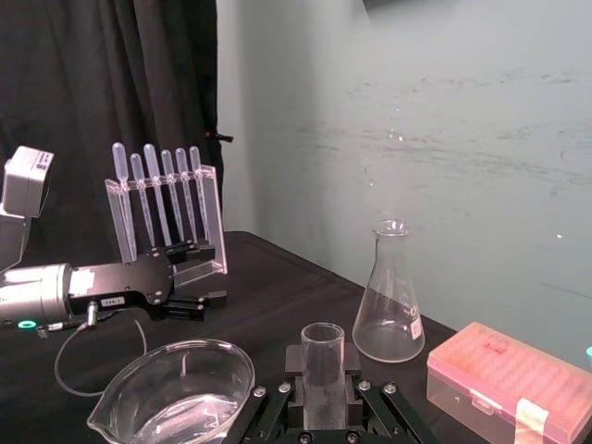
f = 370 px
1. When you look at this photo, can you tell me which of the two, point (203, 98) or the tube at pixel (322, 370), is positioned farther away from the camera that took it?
point (203, 98)
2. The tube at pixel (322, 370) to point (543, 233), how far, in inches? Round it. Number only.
24
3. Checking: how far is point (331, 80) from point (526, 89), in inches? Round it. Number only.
19
